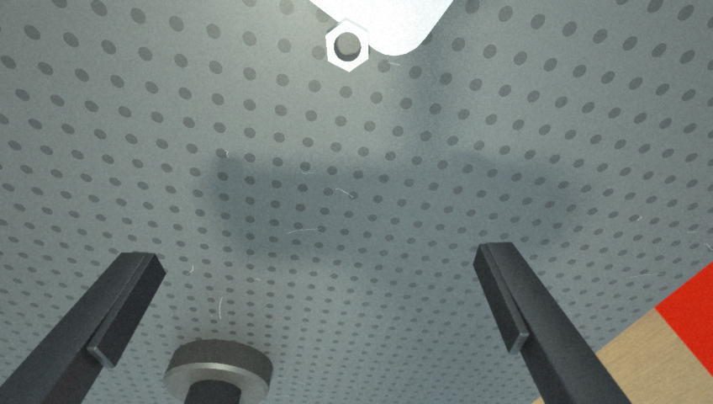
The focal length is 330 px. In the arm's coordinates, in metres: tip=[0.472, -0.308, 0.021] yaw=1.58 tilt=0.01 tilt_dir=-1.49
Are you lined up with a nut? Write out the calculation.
Nut: at (338, 56)
Spot straight below the gripper: (331, 139)
Offset right in the picture ≈ 0.005 m
Offset up in the picture ≈ 0.042 m
Picture right, in the arm's axes = (cos(yaw), sin(yaw)) = (cos(1.58), sin(1.58)) = (-0.009, 1.000)
Picture up, in the arm's axes = (-sin(yaw), cos(yaw)) = (-1.000, -0.009)
Move = offset right × picture right + offset up × picture up = 0.005 × (-0.009, 1.000) + 0.042 × (-1.000, -0.009) = (-0.042, 0.005) m
Target = tip + move = (0.472, -0.308) + (-0.042, 0.005) = (0.430, -0.303) m
Distance to move = √((-0.042)² + 0.005²) = 0.042 m
Lined up (within 0.02 m)? 0.042 ≥ 0.02, so no
